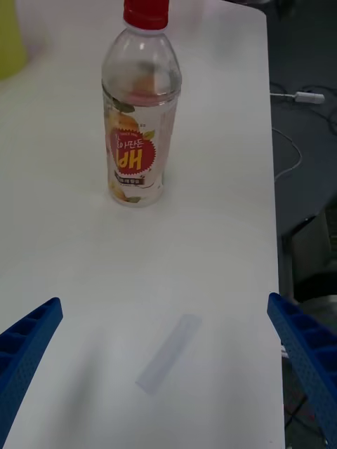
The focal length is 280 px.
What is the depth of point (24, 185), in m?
0.33
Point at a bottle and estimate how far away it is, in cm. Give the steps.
Position in the image: (138, 112)
Edges: (103, 103), (177, 103)
Apparent size = 177 - 103 = 74 px
Real size ~ 6.4 cm
Distance from the camera = focal length * real size / apparent size = 280 * 6.4 / 74 = 24.2 cm
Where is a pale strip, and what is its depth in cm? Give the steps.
Position in the image: (169, 353)
Edges: (143, 390), (193, 315)
Apparent size = sqrt((193 - 143)**2 + (390 - 315)**2) = 90 px
Real size ~ 8.0 cm
Distance from the camera = focal length * real size / apparent size = 280 * 8.0 / 90 = 24.9 cm
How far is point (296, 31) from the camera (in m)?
2.59
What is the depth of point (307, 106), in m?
1.98
